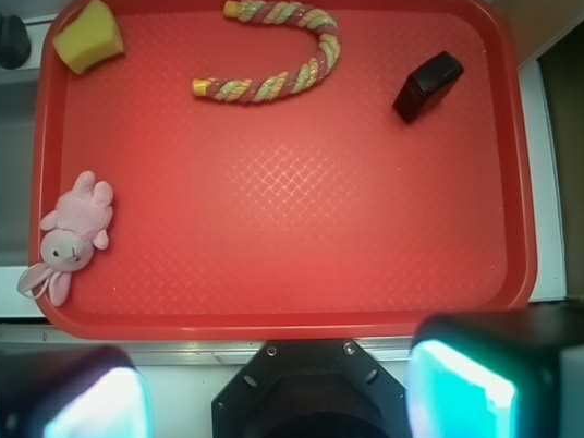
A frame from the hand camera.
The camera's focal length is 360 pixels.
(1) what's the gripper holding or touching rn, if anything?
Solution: Nothing
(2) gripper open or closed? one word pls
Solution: Open
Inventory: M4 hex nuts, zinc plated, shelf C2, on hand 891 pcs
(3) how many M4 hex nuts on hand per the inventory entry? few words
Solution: 891 pcs
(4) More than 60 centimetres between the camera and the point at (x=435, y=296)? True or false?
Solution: false
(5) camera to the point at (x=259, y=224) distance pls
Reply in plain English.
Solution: Maybe 29.8 centimetres.
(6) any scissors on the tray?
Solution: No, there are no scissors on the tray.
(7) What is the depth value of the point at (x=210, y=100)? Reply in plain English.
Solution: Depth: 31.2 centimetres.
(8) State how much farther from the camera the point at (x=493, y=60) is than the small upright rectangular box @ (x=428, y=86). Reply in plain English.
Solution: 5.5 centimetres behind.
